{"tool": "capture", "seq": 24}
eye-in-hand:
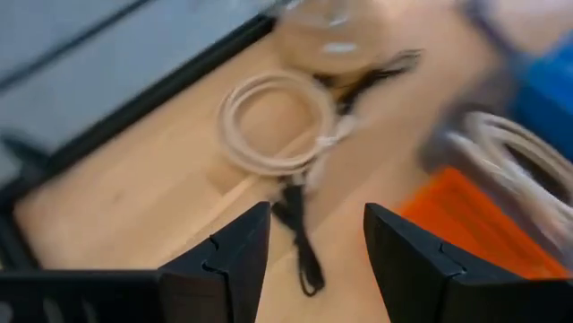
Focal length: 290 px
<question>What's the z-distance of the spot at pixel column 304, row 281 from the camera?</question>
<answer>29.7cm</answer>
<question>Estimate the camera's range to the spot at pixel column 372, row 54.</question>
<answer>35.2cm</answer>
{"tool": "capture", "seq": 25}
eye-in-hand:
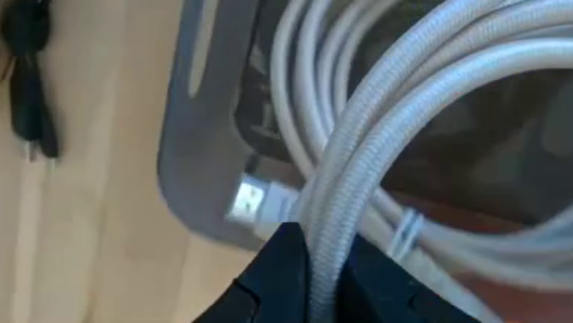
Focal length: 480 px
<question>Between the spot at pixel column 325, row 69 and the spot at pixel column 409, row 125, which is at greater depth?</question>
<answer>the spot at pixel column 325, row 69</answer>
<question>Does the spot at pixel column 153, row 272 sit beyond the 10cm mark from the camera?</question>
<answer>yes</answer>
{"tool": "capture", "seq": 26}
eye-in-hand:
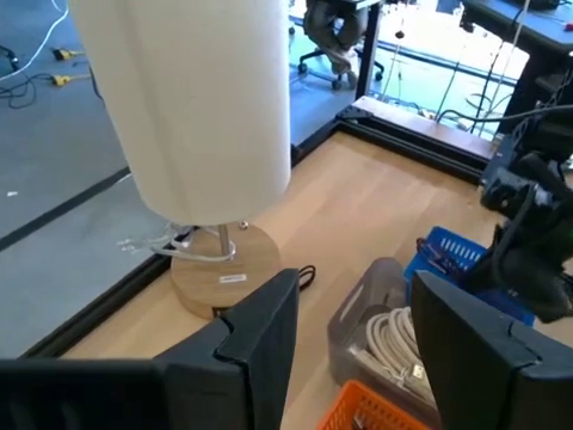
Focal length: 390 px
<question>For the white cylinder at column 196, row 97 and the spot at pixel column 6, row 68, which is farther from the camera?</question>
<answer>the spot at pixel column 6, row 68</answer>
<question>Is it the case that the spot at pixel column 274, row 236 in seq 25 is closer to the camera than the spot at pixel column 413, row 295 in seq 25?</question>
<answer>no</answer>
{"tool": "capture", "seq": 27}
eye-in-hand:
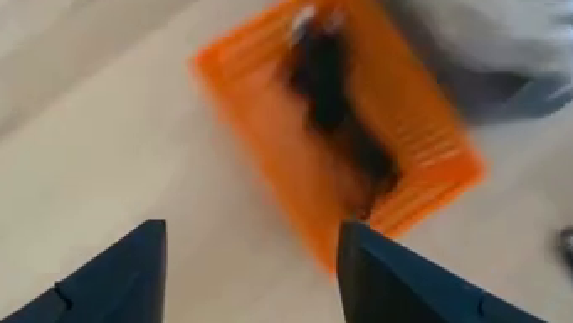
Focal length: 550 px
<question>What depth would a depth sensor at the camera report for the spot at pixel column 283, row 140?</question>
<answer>37.3cm</answer>
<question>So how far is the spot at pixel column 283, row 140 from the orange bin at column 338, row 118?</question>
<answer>3.9cm</answer>
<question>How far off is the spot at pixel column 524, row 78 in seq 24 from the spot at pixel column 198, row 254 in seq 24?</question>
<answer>39.3cm</answer>
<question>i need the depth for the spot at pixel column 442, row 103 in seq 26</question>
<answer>241.3cm</answer>
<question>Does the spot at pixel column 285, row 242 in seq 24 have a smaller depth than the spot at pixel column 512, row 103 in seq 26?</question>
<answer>yes</answer>
